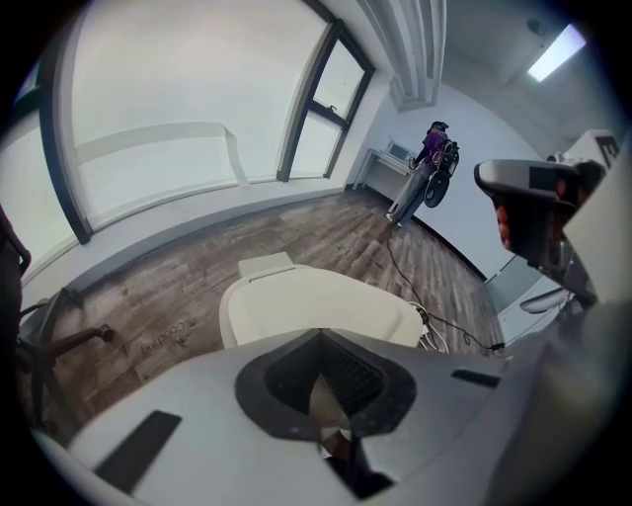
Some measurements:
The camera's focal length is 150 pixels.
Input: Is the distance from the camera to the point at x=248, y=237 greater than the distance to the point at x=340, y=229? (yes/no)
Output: No
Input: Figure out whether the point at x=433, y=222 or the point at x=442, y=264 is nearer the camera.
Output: The point at x=442, y=264
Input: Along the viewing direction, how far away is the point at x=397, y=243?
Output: Approximately 1.58 meters
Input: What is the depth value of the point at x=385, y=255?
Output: Approximately 1.29 meters
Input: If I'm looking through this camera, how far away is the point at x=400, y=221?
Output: Approximately 1.99 meters
